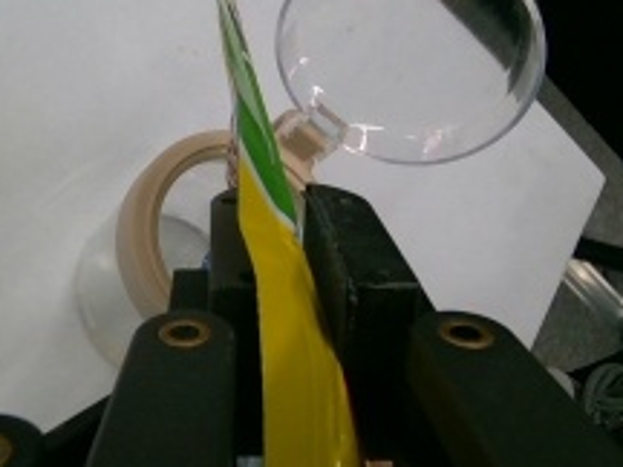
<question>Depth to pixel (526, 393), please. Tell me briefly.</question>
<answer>Estimated at 7 cm.</answer>
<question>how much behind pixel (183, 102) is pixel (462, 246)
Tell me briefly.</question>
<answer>Estimated 7 cm.</answer>
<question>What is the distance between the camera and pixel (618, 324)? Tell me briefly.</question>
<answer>About 162 cm from the camera.</answer>
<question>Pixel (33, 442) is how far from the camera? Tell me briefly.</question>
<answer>6 cm, roughly.</answer>
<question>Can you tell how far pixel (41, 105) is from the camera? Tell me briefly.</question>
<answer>Close to 28 cm.</answer>
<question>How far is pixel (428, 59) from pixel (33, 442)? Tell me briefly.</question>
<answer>Just about 17 cm.</answer>
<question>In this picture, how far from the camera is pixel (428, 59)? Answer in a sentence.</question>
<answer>The camera is 20 cm from pixel (428, 59).</answer>
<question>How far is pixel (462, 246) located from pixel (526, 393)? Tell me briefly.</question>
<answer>About 33 cm, straight-line.</answer>
